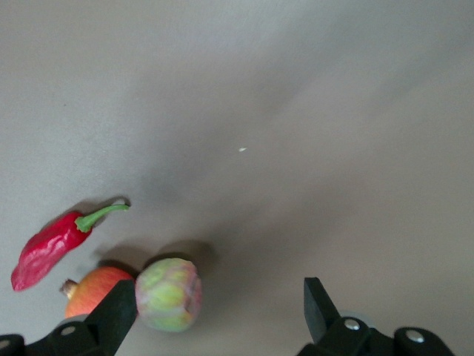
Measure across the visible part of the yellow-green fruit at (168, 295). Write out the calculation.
Actual size ≈ 7.4 cm
Edges: (168, 258), (168, 331)
Size in pixels = 331 − 258 = 73 px
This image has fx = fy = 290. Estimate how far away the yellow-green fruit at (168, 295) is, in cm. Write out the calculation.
Distance = focal length × actual size / size in pixels = 290 × 7.4 / 73 = 29.4 cm
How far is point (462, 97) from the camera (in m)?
0.27
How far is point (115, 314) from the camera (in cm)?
12.5
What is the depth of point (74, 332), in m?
0.10
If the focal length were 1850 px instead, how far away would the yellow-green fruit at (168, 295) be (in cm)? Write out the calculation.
Distance = focal length × actual size / size in pixels = 1850 × 7.4 / 73 = 187.5 cm
